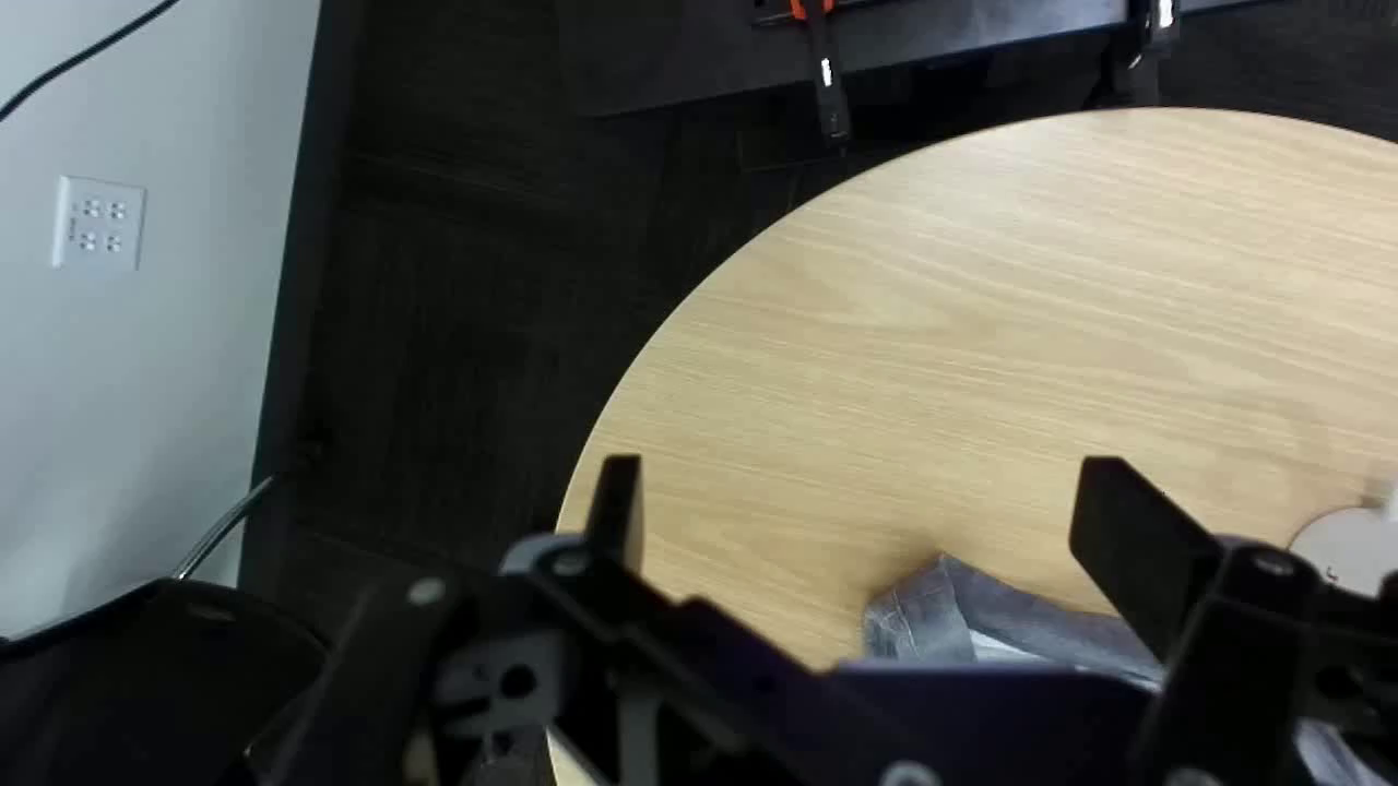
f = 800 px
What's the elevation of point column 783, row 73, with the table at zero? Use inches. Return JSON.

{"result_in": 1}

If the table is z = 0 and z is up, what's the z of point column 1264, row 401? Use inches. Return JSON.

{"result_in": 0}

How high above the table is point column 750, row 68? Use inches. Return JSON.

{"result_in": 1}

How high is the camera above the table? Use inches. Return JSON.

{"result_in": 25}

